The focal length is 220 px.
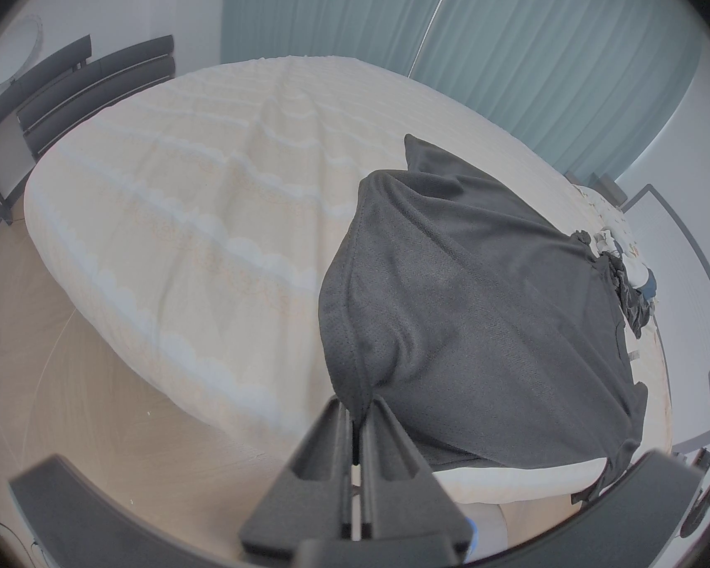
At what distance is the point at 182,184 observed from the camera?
0.483ft

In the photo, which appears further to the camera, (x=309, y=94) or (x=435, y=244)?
(x=309, y=94)

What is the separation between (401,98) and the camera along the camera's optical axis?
47.9 centimetres

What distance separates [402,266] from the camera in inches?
6.24

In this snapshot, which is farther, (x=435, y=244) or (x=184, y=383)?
(x=435, y=244)

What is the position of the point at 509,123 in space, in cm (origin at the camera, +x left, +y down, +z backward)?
(-103.3, -107.3, -103.4)

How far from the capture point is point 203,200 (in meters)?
0.14

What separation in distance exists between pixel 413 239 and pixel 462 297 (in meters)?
0.06

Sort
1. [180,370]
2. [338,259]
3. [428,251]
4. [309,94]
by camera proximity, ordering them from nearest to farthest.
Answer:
[180,370]
[338,259]
[428,251]
[309,94]

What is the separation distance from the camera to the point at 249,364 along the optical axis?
0.352ft

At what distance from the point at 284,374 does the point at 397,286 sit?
0.303ft

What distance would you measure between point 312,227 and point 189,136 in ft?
0.68

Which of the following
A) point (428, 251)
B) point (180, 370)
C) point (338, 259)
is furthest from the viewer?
point (428, 251)

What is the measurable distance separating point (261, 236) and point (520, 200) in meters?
0.40

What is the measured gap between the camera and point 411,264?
16.1 cm

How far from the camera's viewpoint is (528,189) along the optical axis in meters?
0.40

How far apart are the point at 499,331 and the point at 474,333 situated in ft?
0.09

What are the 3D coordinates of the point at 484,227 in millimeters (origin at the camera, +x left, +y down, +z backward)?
(-146, -63, -217)

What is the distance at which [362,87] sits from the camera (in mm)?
442

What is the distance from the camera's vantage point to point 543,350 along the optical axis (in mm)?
156

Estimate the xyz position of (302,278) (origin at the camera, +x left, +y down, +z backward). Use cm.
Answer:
(3.4, -0.3, -13.8)

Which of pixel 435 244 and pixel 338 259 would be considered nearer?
pixel 338 259

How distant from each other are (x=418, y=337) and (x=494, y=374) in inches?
2.85
